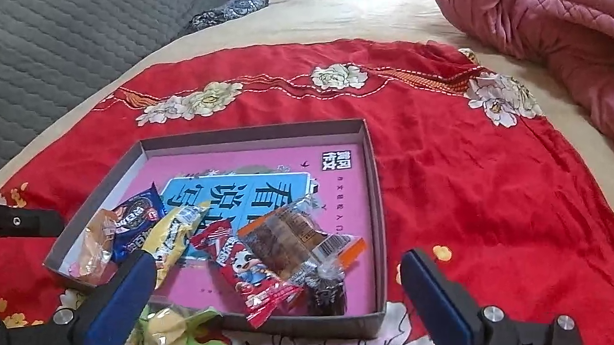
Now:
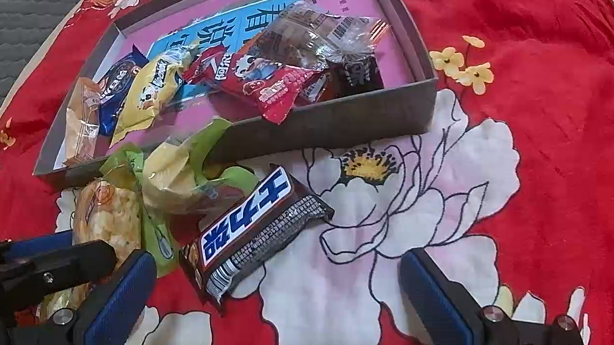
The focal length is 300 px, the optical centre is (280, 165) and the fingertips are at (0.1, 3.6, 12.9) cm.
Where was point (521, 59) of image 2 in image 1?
[481, 273]
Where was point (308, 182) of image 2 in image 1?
out of view
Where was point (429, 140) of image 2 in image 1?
out of view
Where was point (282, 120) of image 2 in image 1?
[260, 325]
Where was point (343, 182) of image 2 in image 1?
out of view
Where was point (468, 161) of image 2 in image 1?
out of view
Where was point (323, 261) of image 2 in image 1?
out of view
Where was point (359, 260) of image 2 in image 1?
out of view
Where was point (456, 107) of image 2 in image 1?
[404, 320]
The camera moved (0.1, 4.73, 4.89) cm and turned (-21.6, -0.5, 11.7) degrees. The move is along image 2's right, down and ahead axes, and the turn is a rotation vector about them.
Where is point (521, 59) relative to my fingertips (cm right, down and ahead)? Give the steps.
In image 1: (481, 273)
Lens distortion: too large to triangulate
Estimated depth ~ 13.8 cm
Right of the camera ~ 15.7 cm
Down from the camera ~ -6.9 cm
Offset = (right, down, depth) - fingertips = (15.7, -6.9, 13.8) - (0.1, 3.6, 12.9) = (15.6, -10.5, 0.9) cm
Between the fingers? no
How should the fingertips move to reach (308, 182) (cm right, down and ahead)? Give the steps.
In image 1: out of view, so can't triangulate
Estimated depth ~ 14.8 cm
Right of the camera = (x - centre x) * depth / focal length = (308 - 280) * 14.8 / 300 = 1.4 cm
Down from the camera = (y - centre y) * depth / focal length = (182 - 165) * 14.8 / 300 = 0.8 cm
Offset = (right, down, depth) - fingertips = (1.4, 0.8, 14.8) - (0.1, 3.6, 12.9) = (1.3, -2.8, 1.9) cm
Between the fingers? no
